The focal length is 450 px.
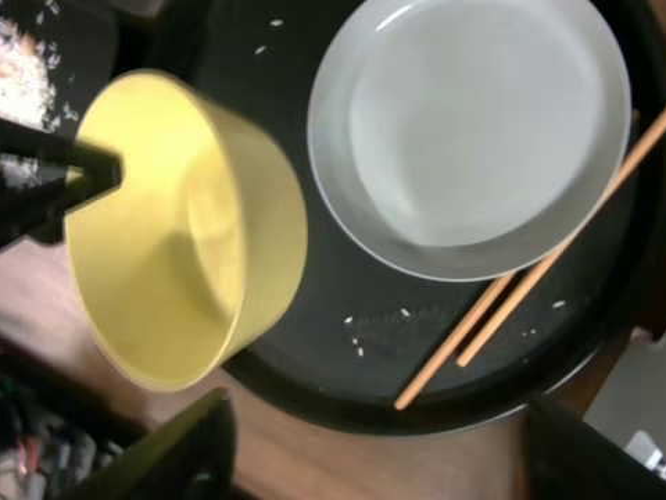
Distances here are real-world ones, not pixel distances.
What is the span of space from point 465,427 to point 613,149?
19.3 centimetres

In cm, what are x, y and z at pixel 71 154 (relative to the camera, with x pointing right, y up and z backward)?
(-10.8, 4.0, -19.6)

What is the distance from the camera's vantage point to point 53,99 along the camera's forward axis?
1.264ft

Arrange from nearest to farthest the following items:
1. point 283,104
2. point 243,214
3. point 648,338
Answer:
point 243,214 → point 648,338 → point 283,104

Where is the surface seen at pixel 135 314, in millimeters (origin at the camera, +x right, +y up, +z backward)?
(-92, -30, -219)

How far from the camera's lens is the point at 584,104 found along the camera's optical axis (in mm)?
248

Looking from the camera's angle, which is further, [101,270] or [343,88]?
[343,88]

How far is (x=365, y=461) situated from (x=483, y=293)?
0.525 ft

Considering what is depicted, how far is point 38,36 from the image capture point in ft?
1.250

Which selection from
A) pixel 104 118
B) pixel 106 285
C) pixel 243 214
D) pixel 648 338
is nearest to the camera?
pixel 243 214

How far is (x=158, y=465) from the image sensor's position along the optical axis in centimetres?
6.6

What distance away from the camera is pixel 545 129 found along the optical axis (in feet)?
0.849

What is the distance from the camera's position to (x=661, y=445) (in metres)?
0.200

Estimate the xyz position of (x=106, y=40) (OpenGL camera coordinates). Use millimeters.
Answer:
(-174, 161, -360)

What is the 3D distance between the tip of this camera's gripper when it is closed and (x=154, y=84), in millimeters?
149

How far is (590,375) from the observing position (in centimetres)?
27.7

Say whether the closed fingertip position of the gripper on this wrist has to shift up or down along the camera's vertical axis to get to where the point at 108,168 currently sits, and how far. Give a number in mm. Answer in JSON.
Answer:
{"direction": "up", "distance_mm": 71}

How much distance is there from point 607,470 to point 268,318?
139mm

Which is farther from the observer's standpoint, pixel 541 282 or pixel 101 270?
pixel 541 282

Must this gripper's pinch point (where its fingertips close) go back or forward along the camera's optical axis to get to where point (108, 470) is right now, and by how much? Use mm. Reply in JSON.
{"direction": "back", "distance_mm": 31}

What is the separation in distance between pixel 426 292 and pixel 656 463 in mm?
155

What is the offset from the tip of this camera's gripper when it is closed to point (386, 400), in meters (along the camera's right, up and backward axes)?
(0.031, -0.074, -0.229)

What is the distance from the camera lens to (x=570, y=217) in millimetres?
246

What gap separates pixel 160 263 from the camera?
231 mm

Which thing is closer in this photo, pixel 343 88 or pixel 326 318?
pixel 343 88

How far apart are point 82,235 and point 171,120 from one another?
6.8cm

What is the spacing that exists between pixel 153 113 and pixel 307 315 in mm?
184
